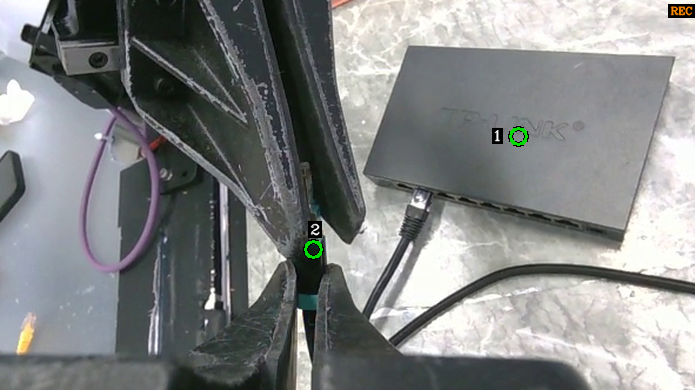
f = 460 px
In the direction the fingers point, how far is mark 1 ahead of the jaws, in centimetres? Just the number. 13.1
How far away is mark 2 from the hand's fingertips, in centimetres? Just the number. 2.1
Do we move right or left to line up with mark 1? right
